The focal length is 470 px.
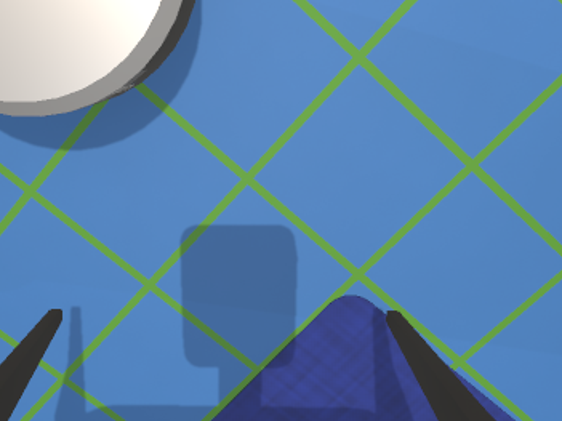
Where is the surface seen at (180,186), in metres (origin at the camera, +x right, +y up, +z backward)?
(-0.034, 0.008, -0.153)

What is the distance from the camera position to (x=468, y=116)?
0.156m

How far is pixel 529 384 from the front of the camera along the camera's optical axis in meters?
0.190

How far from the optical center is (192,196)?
0.507 feet

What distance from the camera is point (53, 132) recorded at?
0.143 m

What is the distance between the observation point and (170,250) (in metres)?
0.160

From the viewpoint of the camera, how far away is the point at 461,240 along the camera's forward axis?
16.9cm

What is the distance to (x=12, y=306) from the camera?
6.33 inches

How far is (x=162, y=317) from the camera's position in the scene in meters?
0.168

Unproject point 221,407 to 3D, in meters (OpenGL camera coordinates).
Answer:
(-0.024, -0.074, -0.181)

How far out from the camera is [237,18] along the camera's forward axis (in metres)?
0.139
